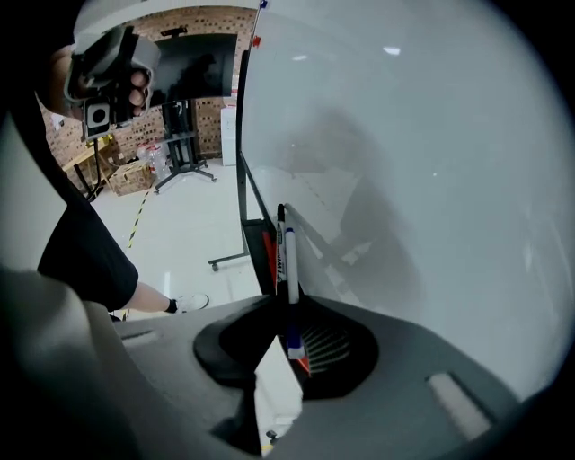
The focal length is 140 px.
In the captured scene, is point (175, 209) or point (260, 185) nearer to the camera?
point (260, 185)

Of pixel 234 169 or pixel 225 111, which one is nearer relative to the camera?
pixel 225 111

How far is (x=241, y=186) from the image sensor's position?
21.93 inches

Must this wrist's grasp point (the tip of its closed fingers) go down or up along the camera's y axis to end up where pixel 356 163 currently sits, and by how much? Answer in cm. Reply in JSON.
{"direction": "up", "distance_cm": 9.3}

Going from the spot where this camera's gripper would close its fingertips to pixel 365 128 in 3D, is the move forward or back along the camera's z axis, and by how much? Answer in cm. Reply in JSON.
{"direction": "back", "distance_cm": 4.9}

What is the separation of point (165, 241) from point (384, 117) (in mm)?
1489

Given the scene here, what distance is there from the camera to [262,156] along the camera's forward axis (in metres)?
0.227

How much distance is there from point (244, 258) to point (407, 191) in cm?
113.7

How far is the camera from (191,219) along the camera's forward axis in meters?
1.188

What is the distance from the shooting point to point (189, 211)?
1.242 m

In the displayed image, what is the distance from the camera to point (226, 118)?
1400 mm

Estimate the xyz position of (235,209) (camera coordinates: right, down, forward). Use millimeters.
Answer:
(-563, -215, 1399)

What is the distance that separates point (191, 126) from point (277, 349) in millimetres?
2543

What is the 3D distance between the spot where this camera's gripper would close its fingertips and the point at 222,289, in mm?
981

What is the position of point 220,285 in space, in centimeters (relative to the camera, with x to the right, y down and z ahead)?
(-49.6, 40.9, 89.5)

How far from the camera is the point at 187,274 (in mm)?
873

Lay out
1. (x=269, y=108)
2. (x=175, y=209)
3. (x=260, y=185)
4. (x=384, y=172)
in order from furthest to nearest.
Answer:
(x=175, y=209), (x=260, y=185), (x=269, y=108), (x=384, y=172)

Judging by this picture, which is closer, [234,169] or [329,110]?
[329,110]

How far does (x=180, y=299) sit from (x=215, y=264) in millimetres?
361

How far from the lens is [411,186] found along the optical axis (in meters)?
0.046

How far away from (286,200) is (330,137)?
101 mm

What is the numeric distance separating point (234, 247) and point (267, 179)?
101.6 centimetres

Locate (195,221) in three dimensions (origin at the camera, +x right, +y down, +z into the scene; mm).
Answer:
(-916, -81, 1188)

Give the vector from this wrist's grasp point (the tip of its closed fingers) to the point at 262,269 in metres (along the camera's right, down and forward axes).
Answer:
(-0.028, 0.002, 0.078)

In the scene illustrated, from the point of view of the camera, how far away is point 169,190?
136.1 centimetres

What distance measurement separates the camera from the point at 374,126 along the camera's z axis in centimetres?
5.3

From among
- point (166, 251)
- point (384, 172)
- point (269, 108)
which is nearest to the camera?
point (384, 172)
